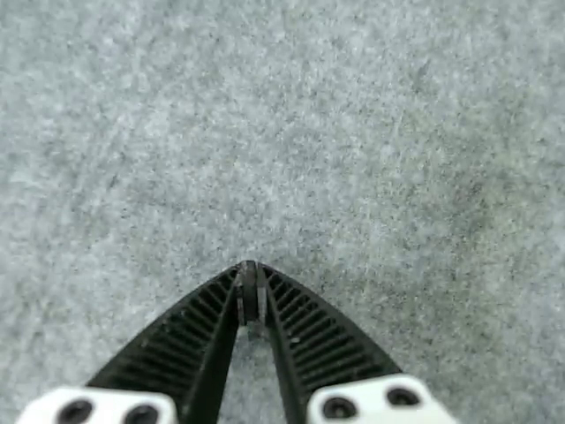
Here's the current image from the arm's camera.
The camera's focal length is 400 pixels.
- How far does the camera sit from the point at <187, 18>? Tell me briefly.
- Looking through the camera, the point at <187, 18> is about 138 mm away.
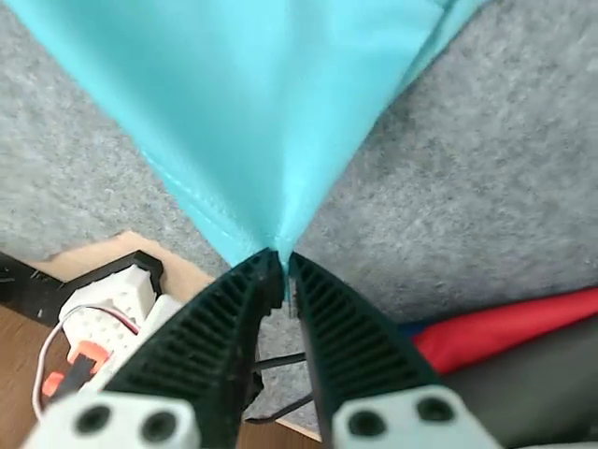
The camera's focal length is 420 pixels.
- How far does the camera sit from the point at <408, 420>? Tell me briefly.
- Looking through the camera, the point at <408, 420> is about 73 mm away.
